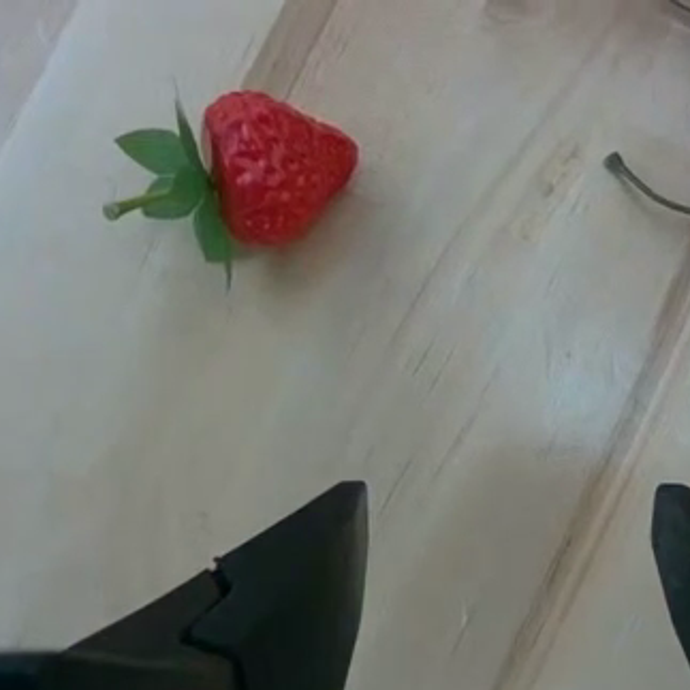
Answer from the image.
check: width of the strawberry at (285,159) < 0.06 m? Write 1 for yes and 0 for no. 1
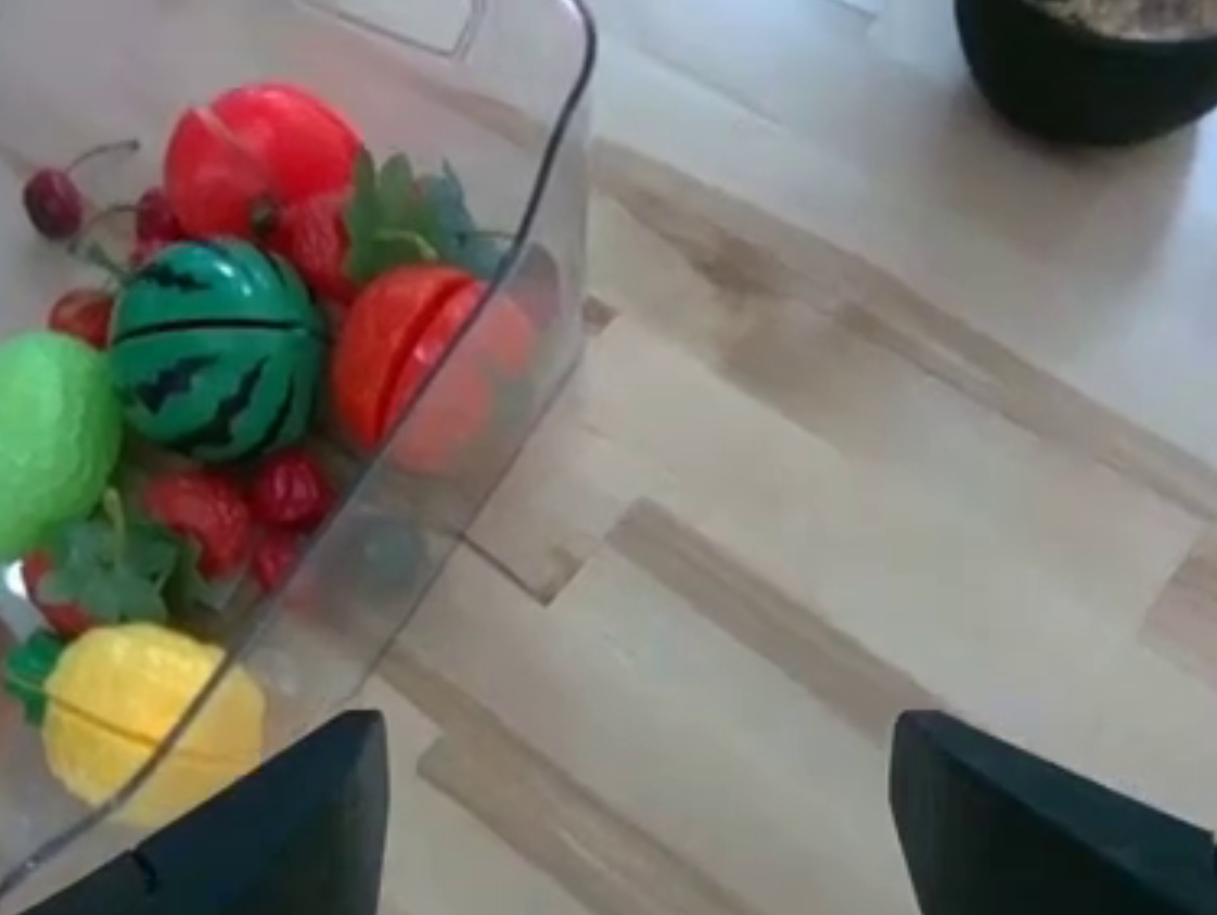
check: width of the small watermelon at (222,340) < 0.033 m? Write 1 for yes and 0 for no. 0
